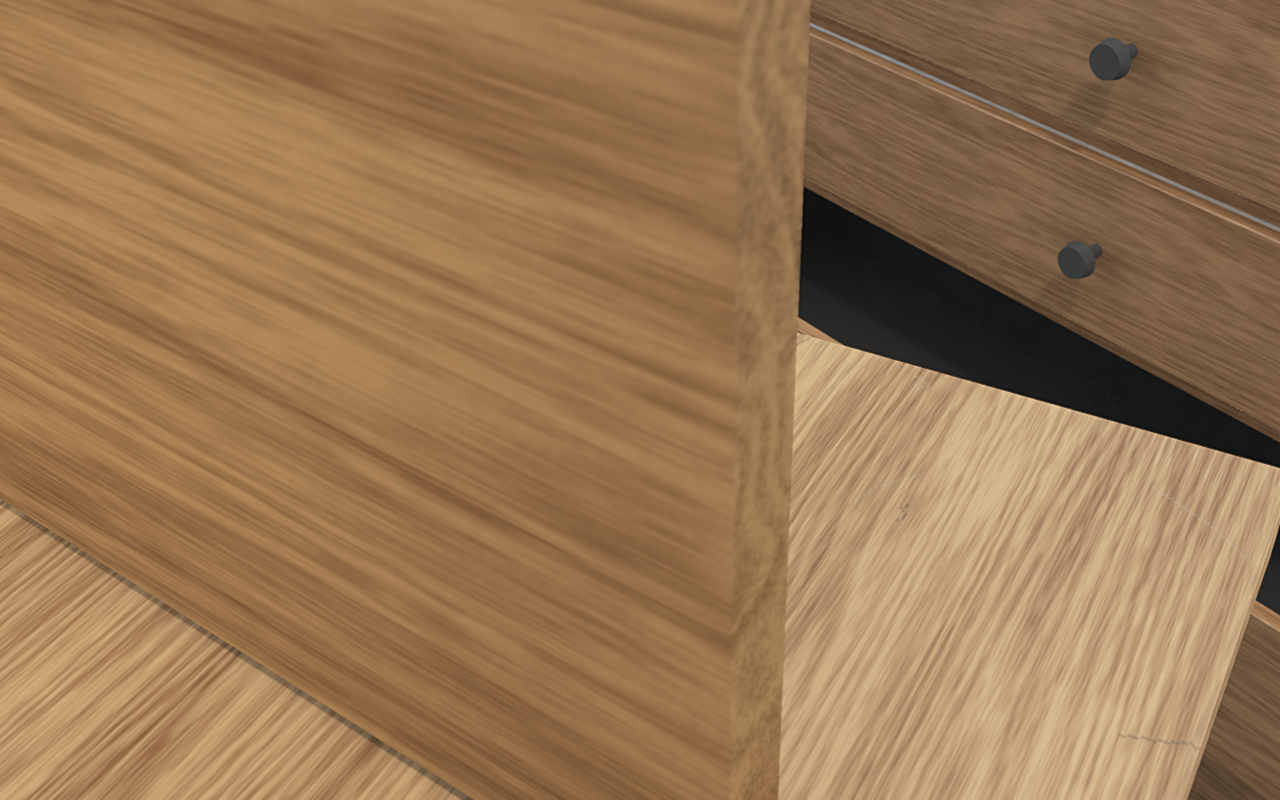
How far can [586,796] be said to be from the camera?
256mm

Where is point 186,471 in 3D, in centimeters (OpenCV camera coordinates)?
(-8.5, 1.3, 28.8)

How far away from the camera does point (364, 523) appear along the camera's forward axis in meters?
0.256

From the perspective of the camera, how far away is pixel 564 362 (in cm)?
20.1

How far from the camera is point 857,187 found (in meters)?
1.272

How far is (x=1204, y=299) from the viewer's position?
1.033 m

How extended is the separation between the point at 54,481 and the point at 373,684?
0.315 feet

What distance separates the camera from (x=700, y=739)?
226 millimetres

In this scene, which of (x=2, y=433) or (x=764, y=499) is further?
(x=2, y=433)

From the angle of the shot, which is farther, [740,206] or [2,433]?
[2,433]

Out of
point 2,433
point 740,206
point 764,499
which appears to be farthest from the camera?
point 2,433

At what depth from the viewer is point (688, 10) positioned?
0.159 meters

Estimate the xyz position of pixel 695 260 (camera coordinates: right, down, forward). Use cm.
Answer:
(0.6, -1.6, 17.7)

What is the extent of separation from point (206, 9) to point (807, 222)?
1.331 meters

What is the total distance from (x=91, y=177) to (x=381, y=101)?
0.081m

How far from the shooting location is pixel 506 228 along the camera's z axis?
0.640 ft

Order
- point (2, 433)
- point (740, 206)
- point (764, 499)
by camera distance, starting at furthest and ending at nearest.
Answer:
point (2, 433), point (764, 499), point (740, 206)

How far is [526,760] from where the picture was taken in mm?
263

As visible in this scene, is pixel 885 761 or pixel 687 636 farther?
pixel 885 761

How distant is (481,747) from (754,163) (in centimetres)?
14.0

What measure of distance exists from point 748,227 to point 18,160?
0.154m

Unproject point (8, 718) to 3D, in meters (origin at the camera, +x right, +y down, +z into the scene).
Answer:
(-0.126, 0.063, 0.306)

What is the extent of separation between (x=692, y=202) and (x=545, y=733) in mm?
114
